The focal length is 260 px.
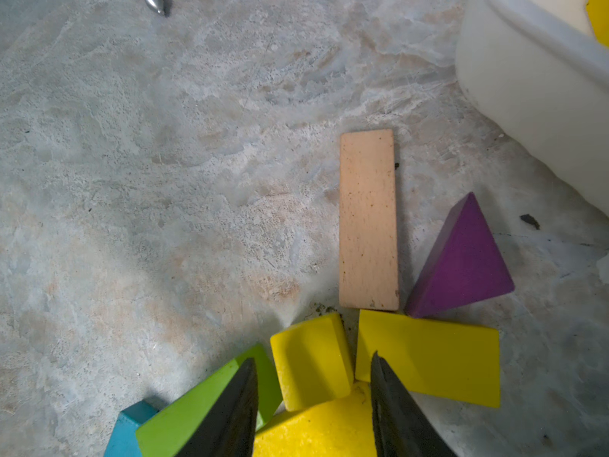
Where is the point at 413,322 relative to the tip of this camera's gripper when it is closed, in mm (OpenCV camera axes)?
(49, -9, 24)

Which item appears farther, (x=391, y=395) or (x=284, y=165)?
(x=284, y=165)

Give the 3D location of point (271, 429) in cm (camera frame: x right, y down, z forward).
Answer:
(-1.6, 9.0, 12.5)

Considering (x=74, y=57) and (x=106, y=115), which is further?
(x=74, y=57)

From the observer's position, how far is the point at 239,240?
0.163 m

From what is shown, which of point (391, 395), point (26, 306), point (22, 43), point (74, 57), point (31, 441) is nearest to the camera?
point (391, 395)

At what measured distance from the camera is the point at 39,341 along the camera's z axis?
0.596 feet

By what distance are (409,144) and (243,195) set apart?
0.349ft

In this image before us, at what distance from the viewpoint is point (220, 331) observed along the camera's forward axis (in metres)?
0.155

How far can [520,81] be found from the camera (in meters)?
0.103

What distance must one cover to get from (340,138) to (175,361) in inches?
6.40

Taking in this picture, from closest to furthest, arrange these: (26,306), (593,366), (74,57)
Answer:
(593,366) → (26,306) → (74,57)

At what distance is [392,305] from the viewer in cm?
12.3

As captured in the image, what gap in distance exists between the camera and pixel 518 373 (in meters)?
0.120

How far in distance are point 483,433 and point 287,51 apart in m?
0.235

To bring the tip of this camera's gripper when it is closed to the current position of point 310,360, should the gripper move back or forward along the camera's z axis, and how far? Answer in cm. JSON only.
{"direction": "forward", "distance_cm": 1.7}

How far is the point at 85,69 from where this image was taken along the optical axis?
22.4 centimetres

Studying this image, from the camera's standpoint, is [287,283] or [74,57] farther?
[74,57]

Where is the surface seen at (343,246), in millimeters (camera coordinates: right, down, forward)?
(21, 9, 134)

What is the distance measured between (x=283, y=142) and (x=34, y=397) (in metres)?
0.229

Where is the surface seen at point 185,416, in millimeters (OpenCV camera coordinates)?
(-55, 81, 121)

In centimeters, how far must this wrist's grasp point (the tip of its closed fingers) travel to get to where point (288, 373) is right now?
2.3

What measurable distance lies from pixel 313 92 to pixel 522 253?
147mm

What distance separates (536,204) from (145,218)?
0.775ft

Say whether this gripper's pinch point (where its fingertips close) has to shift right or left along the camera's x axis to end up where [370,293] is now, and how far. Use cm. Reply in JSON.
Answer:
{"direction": "right", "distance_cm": 3.1}

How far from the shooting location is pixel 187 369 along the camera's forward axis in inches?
6.10

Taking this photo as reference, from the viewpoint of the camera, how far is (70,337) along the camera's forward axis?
6.96 inches
